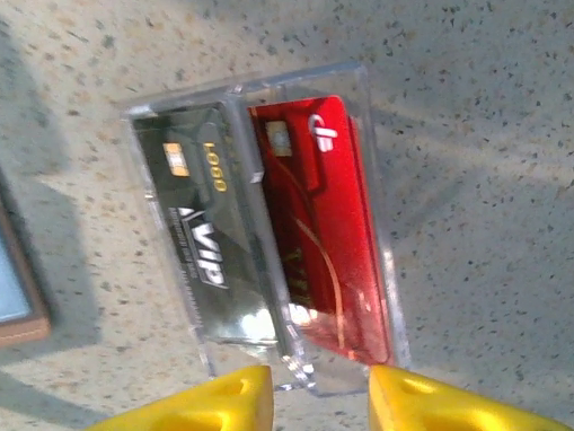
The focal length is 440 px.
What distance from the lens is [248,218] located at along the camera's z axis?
134mm

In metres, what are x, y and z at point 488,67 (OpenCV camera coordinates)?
(0.081, -0.059, 0.172)

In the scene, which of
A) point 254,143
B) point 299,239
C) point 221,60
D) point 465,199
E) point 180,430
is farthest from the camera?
point 465,199

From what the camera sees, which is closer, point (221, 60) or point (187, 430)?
point (187, 430)

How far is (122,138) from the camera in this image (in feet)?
0.567

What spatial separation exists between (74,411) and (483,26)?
0.804 ft

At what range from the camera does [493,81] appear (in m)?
0.174

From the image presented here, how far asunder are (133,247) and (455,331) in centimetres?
15.4

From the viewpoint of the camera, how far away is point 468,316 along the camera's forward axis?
0.208 meters

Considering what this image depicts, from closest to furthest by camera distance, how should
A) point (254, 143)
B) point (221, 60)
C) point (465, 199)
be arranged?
point (254, 143), point (221, 60), point (465, 199)

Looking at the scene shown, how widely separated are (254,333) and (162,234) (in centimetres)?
5.9

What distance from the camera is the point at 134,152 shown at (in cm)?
17.5

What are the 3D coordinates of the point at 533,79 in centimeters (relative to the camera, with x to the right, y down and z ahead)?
(10.1, -5.6, 17.5)

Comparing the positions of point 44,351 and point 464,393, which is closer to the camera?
point 464,393

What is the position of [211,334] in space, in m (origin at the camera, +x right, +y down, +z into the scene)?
(-0.030, 0.048, 0.179)

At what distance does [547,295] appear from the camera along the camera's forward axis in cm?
20.8

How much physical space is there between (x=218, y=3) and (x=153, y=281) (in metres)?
0.113

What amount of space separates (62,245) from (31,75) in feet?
0.216

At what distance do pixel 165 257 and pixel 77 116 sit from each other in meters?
0.064

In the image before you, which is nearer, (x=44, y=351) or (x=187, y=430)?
(x=187, y=430)

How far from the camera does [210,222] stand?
147mm

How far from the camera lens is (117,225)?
183mm

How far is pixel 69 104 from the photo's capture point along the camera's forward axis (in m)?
0.168
